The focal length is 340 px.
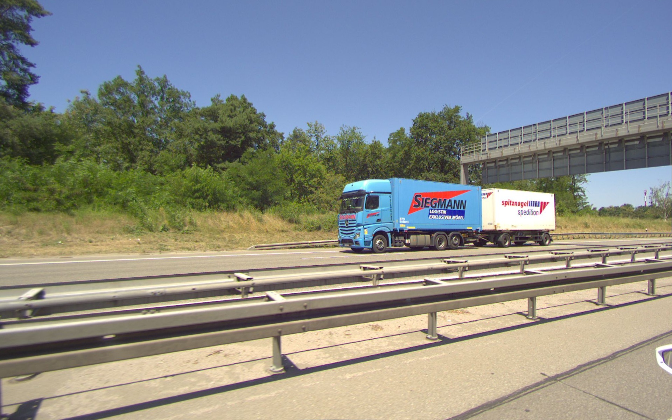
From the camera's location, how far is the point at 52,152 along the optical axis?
2831 centimetres

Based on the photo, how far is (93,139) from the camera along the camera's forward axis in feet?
108

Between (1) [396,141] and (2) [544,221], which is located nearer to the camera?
(2) [544,221]

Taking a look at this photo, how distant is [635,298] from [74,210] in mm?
10537

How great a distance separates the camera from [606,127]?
2402cm

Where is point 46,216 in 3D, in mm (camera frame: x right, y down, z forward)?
(-5176, 62, 6115)

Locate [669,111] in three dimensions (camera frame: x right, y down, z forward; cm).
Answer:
(2128, -624, 2216)

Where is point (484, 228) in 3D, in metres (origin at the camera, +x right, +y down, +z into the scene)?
(9.81, 1.02, 23.17)

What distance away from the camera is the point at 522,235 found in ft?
83.3

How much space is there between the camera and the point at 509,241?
82.4ft

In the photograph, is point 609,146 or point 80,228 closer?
point 80,228

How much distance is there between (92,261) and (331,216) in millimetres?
22180

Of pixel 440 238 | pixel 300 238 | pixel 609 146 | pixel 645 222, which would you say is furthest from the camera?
pixel 645 222

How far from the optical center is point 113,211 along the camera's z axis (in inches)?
264

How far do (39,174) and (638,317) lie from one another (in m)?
30.2

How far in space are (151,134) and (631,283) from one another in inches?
1588

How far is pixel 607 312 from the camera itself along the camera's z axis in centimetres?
539

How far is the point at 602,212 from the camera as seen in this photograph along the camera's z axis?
57322 mm

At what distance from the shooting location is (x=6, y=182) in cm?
2145

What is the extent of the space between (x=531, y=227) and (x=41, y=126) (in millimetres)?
37949

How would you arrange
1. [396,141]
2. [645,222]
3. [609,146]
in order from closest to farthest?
[609,146] < [396,141] < [645,222]

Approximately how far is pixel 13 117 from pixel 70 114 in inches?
312

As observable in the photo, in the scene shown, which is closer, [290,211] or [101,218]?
[101,218]
